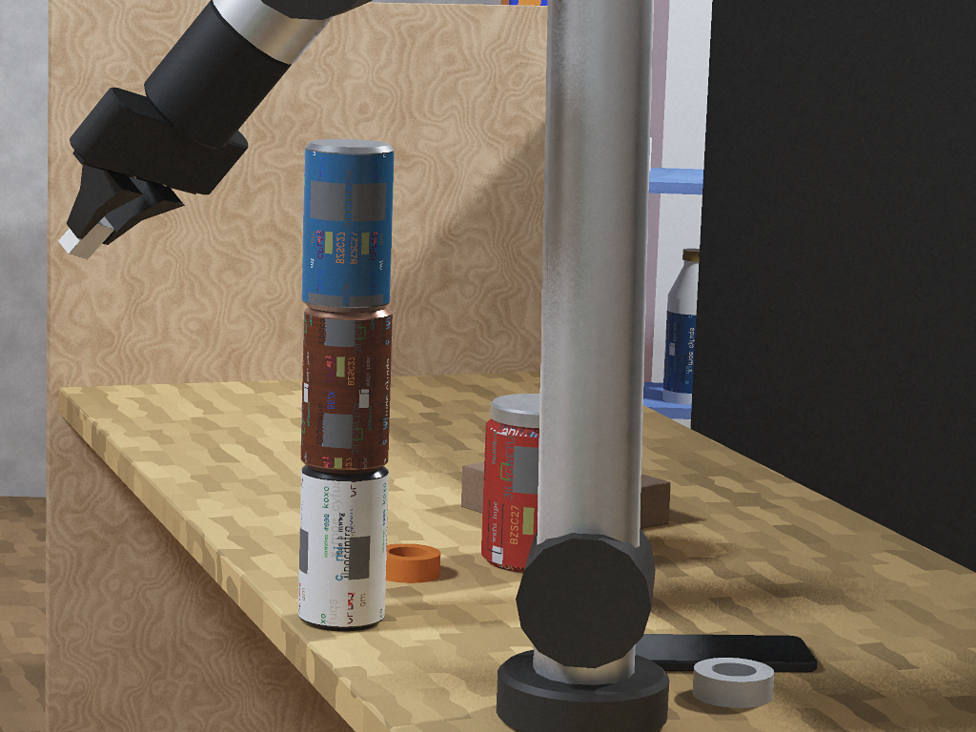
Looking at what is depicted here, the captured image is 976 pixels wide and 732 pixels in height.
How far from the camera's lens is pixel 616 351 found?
1695mm

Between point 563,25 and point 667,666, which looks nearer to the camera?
point 563,25

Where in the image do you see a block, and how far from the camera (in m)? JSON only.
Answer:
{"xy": [88, 241], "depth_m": 1.738}

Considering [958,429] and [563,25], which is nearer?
[563,25]

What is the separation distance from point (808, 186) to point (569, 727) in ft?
3.99

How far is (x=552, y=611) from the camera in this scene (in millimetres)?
1711

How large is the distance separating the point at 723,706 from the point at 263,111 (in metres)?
1.23

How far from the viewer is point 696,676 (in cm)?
182.5

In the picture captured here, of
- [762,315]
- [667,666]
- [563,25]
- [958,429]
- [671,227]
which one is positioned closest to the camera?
[563,25]

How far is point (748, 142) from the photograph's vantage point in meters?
2.95

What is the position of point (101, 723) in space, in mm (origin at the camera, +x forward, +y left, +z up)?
(2917, 435, -402)

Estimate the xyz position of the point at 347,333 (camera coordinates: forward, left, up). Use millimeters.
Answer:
(1910, 103, 24)

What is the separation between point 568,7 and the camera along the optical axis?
1658 millimetres

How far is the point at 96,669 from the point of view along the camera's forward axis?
2.90m

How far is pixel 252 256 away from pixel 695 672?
1174 mm

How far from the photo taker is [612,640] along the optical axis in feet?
5.61

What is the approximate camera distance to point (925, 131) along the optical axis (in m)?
2.57

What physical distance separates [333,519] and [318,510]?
0.01 metres
